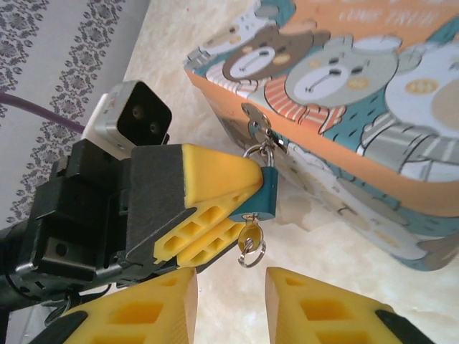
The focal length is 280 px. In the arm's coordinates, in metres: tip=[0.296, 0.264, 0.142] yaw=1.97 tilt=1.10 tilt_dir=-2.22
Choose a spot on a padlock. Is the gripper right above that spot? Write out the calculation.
Padlock: pixel (262, 196)
Where the gripper would land: (372, 290)
Gap right in the picture ≈ -0.007 m
Gap up in the picture ≈ 0.039 m
Picture right, in the arm's axes = (cos(yaw), sin(yaw)) = (cos(1.97), sin(1.97)) = (-0.389, 0.921)
Picture up, in the arm's axes = (-sin(yaw), cos(yaw)) = (-0.921, -0.389)
Move = gap right × picture right + gap up × picture up = -0.007 × (-0.389, 0.921) + 0.039 × (-0.921, -0.389) = (-0.033, -0.022) m
Target = tip + move = (0.296, 0.264) + (-0.033, -0.022) = (0.263, 0.242) m
Distance to move = √((-0.033)² + (-0.022)²) = 0.040 m
Lined up (within 0.02 m)? 0.040 ≥ 0.02, so no
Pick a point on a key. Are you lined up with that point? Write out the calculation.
Key: pixel (250, 235)
Where the gripper would land: (372, 290)
Gap right in the picture ≈ -0.017 m
Gap up in the picture ≈ 0.022 m
Picture right, in the arm's axes = (cos(yaw), sin(yaw)) = (cos(1.97), sin(1.97)) = (-0.389, 0.921)
Picture up, in the arm's axes = (-sin(yaw), cos(yaw)) = (-0.921, -0.389)
Move = gap right × picture right + gap up × picture up = -0.017 × (-0.389, 0.921) + 0.022 × (-0.921, -0.389) = (-0.014, -0.024) m
Target = tip + move = (0.296, 0.264) + (-0.014, -0.024) = (0.282, 0.240) m
Distance to move = √((-0.014)² + (-0.024)²) = 0.028 m
Lined up (within 0.02 m)? 0.028 ≥ 0.02, so no
